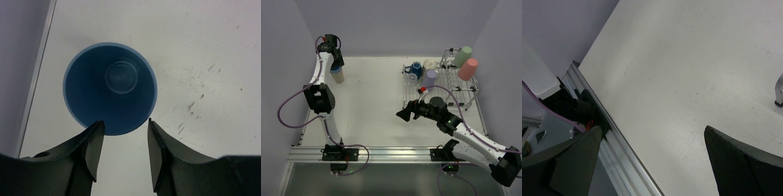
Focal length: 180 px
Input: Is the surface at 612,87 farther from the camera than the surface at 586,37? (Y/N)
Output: N
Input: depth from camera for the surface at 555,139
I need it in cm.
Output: 62.8 centimeters
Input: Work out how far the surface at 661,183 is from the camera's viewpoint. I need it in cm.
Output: 33.4 centimeters
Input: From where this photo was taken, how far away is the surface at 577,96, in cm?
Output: 60.4 centimeters
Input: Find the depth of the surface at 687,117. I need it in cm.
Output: 34.2 centimeters
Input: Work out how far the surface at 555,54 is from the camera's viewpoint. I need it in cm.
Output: 65.9 centimeters
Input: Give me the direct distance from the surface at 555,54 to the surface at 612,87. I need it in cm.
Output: 31.2 centimeters
